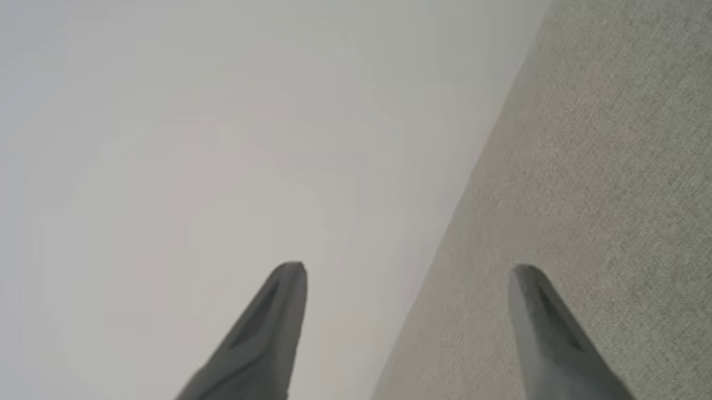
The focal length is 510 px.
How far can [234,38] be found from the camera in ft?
1.81

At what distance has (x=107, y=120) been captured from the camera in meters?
0.60

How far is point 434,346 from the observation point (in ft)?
1.34

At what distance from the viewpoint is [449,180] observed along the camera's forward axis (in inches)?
24.63

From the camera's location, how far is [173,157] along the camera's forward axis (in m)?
0.62

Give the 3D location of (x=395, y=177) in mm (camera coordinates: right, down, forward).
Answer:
(49, -26, 628)

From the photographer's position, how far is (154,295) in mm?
695

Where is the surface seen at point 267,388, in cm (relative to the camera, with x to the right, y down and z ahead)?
(-1.4, 3.1, 8.7)

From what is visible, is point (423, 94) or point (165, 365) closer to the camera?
point (423, 94)

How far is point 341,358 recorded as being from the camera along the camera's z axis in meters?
0.78

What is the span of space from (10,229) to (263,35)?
399 mm

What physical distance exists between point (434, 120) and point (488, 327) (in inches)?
12.88

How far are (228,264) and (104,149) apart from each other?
20.4 centimetres

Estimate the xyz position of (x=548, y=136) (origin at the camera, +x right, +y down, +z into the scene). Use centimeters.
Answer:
(11.1, -3.6, 28.8)

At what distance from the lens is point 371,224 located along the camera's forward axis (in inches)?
26.06

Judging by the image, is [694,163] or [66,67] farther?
[66,67]

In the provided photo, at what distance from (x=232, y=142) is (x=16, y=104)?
23.1 centimetres

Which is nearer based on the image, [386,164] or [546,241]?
[546,241]

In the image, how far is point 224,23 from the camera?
54.4 cm

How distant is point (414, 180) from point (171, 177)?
0.951 feet

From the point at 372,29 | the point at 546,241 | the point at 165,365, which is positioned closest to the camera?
the point at 546,241

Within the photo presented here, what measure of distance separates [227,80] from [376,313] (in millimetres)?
375

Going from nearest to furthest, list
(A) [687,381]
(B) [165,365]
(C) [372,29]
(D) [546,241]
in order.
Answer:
(A) [687,381], (D) [546,241], (C) [372,29], (B) [165,365]
